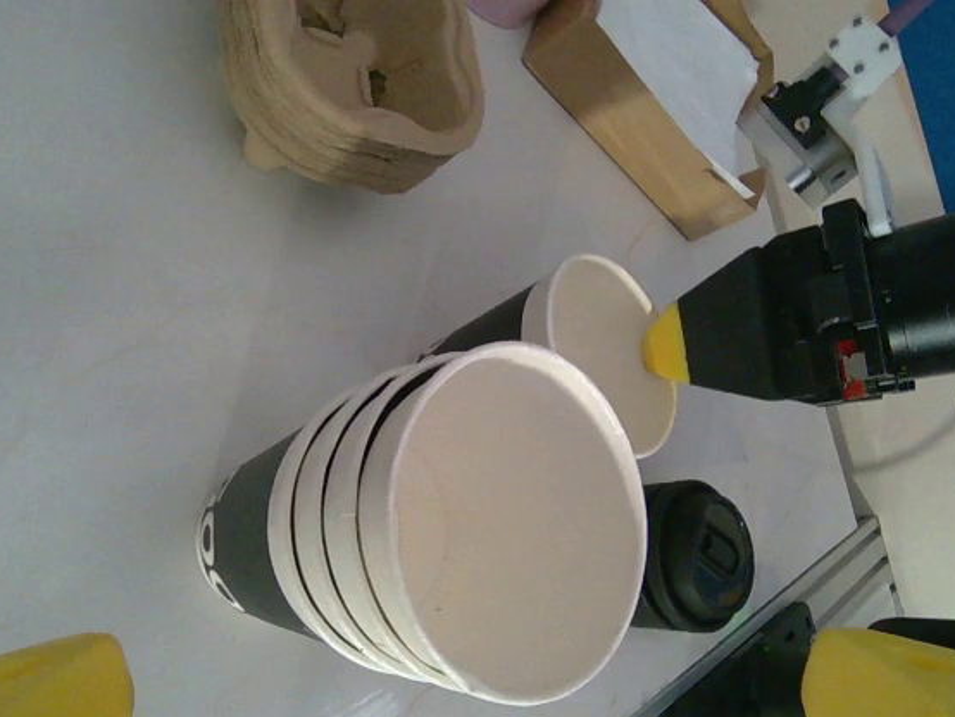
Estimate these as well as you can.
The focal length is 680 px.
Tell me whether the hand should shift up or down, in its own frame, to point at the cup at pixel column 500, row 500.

down

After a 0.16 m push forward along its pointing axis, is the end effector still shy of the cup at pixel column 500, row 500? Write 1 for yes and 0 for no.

0

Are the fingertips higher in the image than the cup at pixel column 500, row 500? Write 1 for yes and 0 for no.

0

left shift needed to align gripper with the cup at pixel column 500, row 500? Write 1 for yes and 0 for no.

0

